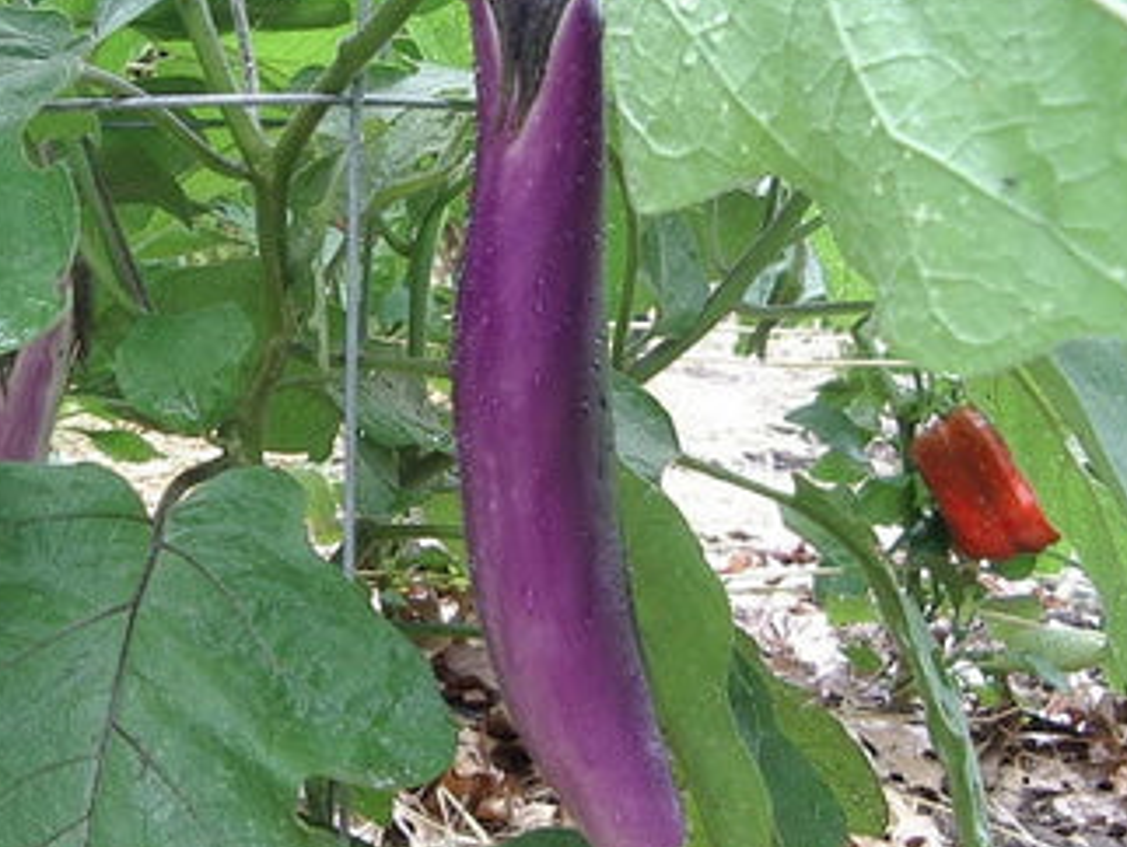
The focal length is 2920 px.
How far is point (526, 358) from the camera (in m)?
0.60
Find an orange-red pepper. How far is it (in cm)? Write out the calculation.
Position in the image: (981, 488)
Opposite edges: (936, 421), (1023, 551)
Size in the image = √((1023 − 936)² + (551 − 421)²) = 156 px
Real size ≈ 7.4 cm
Depth = focal length × real size / size in the image = 2920 × 7.4 / 156 = 138.5 cm
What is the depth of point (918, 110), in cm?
53.6
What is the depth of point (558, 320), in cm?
60.2
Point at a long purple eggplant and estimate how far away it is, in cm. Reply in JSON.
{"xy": [551, 351], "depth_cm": 60.3}
